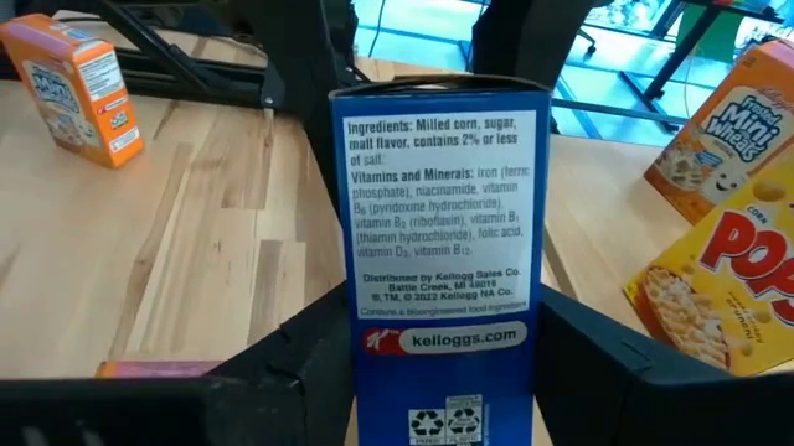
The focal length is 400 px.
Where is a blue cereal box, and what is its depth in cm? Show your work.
Position in the image: (442, 146)
Endpoints: (346, 261), (540, 261)
Span in pixels = 540 - 346 = 194 px
Actual span ≈ 4.0 cm
Depth = focal length · actual span / span in pixels = 400 · 4.0 / 194 = 8.2 cm
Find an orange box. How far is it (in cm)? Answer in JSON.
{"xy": [65, 61], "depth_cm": 33.1}
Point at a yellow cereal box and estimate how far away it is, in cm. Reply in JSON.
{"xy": [710, 295], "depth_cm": 20.8}
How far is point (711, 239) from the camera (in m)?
0.208
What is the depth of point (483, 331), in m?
0.087
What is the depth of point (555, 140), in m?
0.364
